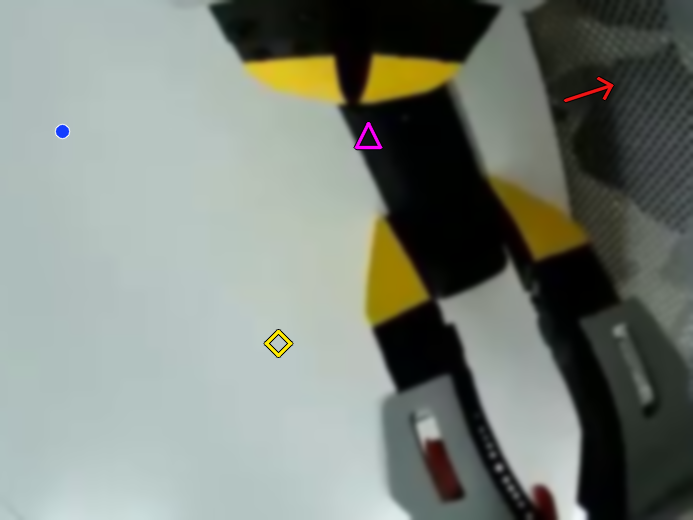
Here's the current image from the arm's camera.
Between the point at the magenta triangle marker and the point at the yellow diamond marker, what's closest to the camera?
point at the magenta triangle marker
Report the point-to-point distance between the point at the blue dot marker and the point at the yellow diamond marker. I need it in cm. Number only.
13.7
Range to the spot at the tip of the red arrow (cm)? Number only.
13.6
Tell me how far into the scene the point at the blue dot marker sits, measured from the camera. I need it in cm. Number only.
13.5
